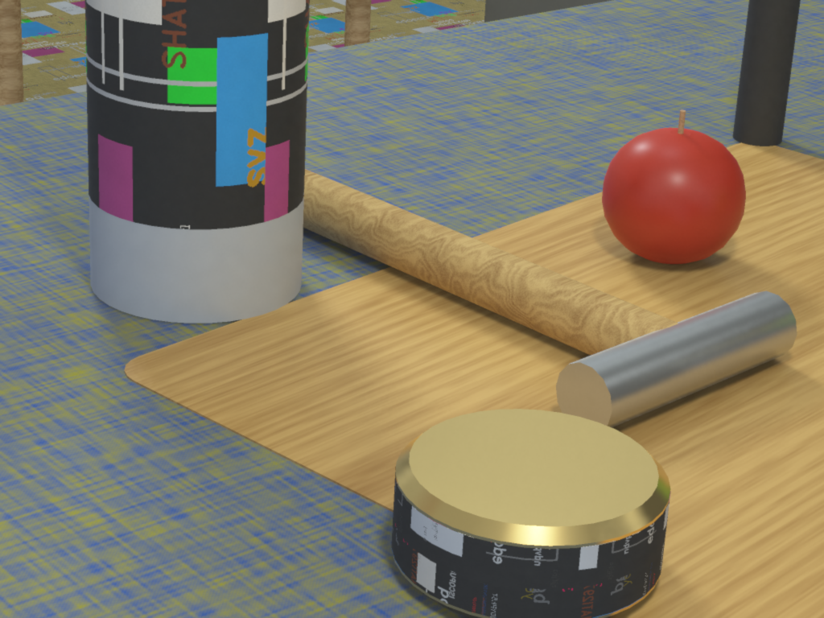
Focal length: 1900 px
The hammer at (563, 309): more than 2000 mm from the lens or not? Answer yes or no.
no
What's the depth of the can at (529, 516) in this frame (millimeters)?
554
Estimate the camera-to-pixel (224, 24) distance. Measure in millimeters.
711
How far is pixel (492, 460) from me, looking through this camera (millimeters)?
585
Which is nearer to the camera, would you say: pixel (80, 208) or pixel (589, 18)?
pixel (80, 208)
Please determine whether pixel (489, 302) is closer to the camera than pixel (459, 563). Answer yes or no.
no
